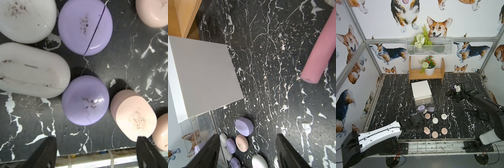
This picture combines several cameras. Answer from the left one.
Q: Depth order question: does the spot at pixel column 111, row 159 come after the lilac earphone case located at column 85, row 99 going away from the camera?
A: Yes
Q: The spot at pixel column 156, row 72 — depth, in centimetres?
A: Around 15.9 cm
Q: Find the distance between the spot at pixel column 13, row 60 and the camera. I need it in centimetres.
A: Around 10.9 cm
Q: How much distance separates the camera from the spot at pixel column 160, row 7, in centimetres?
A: Around 11.4 cm
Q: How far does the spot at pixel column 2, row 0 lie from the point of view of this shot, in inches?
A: Around 3.8 in
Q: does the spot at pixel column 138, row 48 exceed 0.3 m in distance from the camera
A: No
